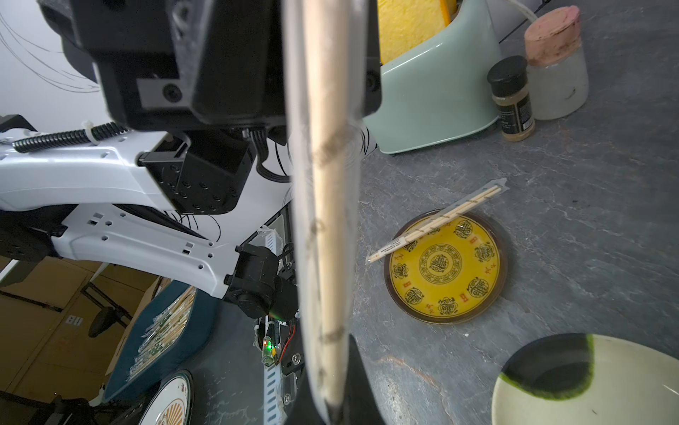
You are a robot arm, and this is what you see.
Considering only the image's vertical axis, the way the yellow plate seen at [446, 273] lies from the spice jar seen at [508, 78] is down.
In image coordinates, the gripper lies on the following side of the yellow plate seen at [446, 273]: left.
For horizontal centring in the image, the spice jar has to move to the left.
